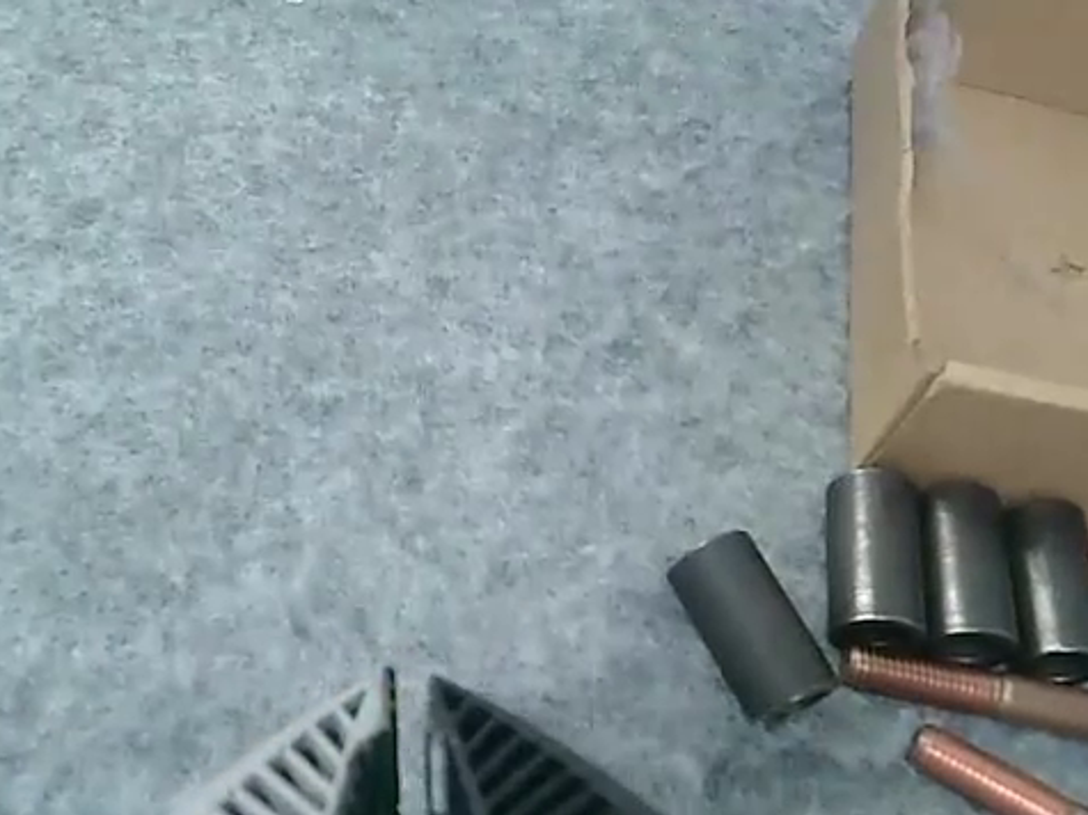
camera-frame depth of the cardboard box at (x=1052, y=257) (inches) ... 10
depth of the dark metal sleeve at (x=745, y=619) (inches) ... 7
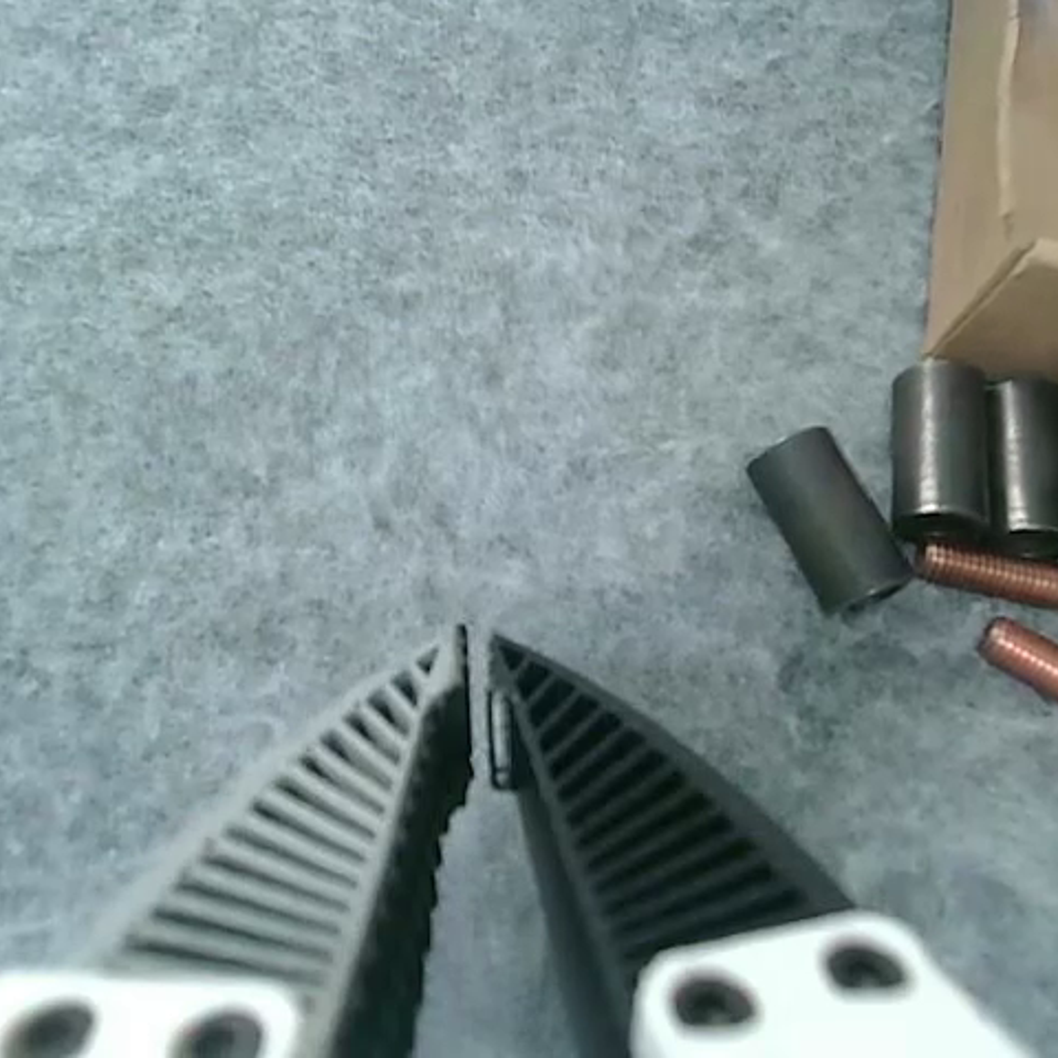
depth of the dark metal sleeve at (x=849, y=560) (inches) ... 7
